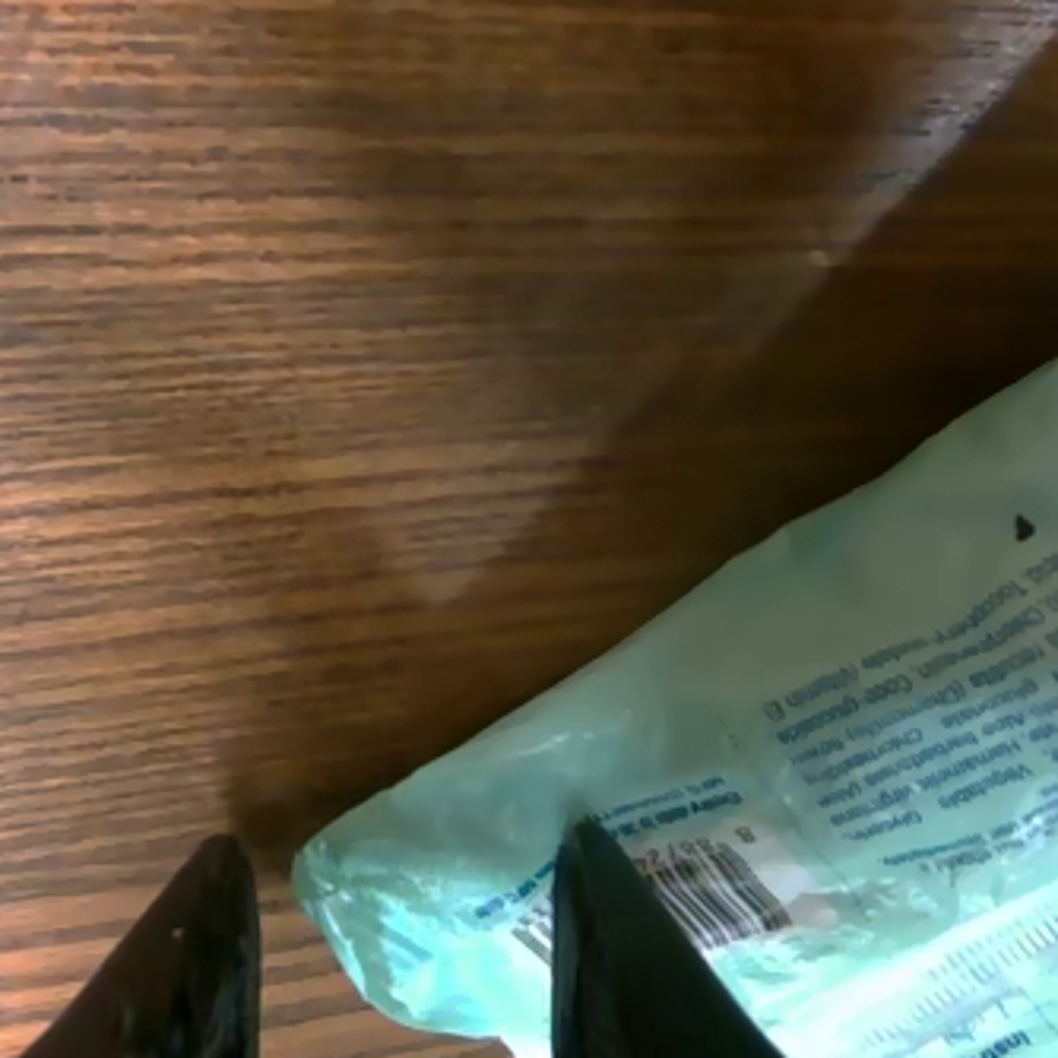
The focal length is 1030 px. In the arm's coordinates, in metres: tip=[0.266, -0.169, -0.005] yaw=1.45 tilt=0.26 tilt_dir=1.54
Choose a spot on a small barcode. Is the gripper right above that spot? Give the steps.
Small barcode: pixel (707, 885)
Going straight down, the gripper lands at: (397, 888)
Gap right in the picture ≈ 0.026 m
Gap up in the picture ≈ 0.004 m
Picture right, in the arm's axes = (cos(yaw), sin(yaw)) = (cos(1.45), sin(1.45)) = (0.121, 0.993)
Picture up, in the arm's axes = (-sin(yaw), cos(yaw)) = (-0.993, 0.121)
Move = gap right × picture right + gap up × picture up = 0.026 × (0.121, 0.993) + 0.004 × (-0.993, 0.121) = (-0.001, 0.026) m
Target = tip + move = (0.266, -0.169) + (-0.001, 0.026) = (0.265, -0.143) m
Length of the move = √((-0.001)² + 0.026²) = 0.026 m
Lined up (within 0.02 m)? 0.026 ≥ 0.02, so no
